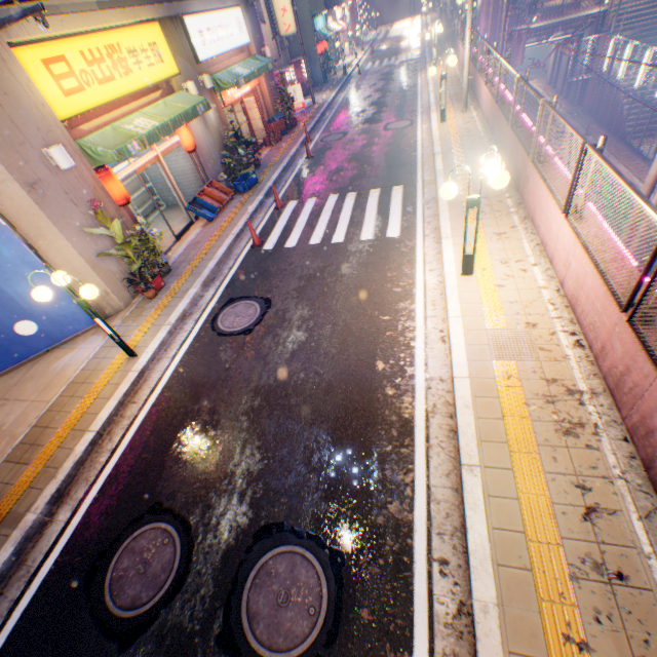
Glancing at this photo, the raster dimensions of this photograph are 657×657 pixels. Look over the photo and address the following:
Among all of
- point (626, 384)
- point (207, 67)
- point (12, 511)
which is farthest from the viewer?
point (207, 67)

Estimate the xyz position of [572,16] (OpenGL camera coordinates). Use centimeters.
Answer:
(1791, 2288, -2412)

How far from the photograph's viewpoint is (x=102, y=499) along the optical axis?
5.27 m

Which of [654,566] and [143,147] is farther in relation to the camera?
[143,147]

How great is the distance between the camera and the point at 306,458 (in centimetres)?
501

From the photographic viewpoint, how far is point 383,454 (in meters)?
4.79

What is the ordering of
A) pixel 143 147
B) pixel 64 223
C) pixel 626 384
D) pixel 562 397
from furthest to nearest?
pixel 143 147 → pixel 64 223 → pixel 562 397 → pixel 626 384

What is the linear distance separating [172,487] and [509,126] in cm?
1152

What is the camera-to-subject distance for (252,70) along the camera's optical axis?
14.5m

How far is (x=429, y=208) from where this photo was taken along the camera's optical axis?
9.46 m

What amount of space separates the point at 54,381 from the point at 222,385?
4.13 meters

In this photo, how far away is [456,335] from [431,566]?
11.3 ft

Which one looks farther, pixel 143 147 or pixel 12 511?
pixel 143 147

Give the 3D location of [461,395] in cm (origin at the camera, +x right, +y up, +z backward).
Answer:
(200, -101, -494)

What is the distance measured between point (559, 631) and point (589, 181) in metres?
5.91

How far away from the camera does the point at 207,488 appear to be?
16.5 ft

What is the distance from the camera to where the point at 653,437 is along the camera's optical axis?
3.59m

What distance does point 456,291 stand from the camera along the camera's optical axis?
655 cm

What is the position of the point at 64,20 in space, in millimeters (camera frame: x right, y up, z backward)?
(-5988, 6988, -7441)

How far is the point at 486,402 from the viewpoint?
4.78 m

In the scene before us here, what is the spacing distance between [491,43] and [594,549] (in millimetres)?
31134

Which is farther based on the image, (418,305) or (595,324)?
(418,305)

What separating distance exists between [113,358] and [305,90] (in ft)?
87.1
